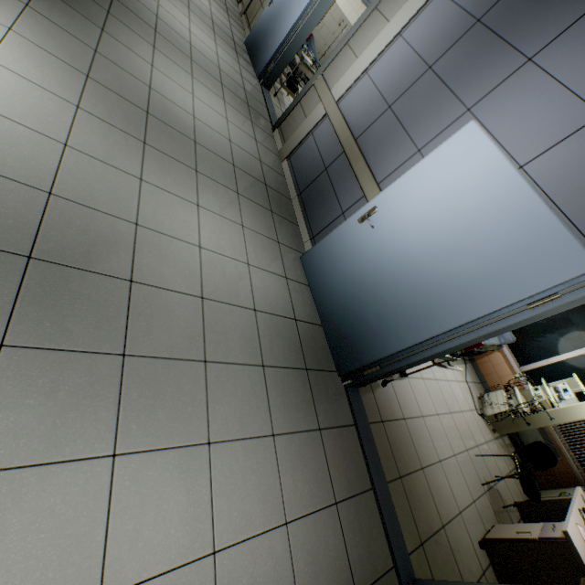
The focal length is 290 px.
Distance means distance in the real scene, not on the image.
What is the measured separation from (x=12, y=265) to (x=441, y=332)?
8.95 ft

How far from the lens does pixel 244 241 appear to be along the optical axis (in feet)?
9.62

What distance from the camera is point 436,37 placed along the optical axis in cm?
306

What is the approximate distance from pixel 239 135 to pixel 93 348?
3.53m

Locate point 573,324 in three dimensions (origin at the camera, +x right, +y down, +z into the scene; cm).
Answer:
(538, 60, 559)

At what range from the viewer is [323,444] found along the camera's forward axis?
2328 mm

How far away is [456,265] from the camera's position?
89.3 inches

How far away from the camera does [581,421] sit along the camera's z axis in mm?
5004

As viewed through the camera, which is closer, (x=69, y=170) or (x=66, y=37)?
(x=69, y=170)

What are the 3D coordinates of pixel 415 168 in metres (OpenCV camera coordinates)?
(1.10, -1.11, 2.63)

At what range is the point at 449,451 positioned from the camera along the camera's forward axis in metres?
3.75

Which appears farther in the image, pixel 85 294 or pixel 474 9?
pixel 474 9

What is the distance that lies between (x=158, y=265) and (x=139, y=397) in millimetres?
920

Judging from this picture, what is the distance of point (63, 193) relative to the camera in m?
1.86

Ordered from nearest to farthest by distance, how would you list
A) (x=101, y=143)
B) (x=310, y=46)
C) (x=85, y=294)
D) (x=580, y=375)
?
(x=85, y=294)
(x=101, y=143)
(x=580, y=375)
(x=310, y=46)

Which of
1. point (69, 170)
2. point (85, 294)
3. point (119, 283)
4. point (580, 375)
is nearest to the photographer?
point (85, 294)

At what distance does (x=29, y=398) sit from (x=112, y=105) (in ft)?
8.28

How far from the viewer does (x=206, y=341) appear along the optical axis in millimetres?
2053

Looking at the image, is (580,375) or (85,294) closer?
(85,294)

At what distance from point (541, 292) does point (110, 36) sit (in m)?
4.63

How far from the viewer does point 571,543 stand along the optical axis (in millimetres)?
2629

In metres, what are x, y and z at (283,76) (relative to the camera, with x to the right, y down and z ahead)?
(-0.19, -4.85, 6.56)

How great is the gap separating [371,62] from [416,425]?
14.7 ft
